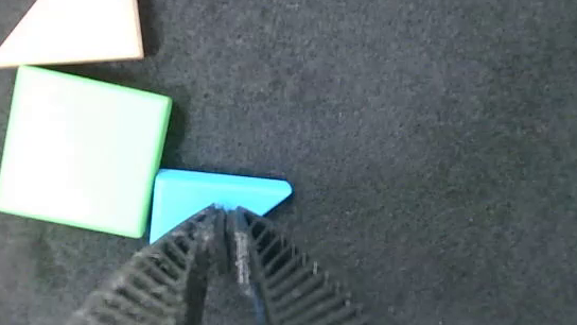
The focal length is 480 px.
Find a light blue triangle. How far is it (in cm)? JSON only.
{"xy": [248, 192], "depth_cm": 12.6}
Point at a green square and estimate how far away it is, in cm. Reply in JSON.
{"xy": [83, 148], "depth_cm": 11.7}
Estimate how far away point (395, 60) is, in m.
0.13
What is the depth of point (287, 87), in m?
0.13
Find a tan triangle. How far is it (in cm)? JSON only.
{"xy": [79, 9], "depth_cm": 11.7}
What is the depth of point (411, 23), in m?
0.13
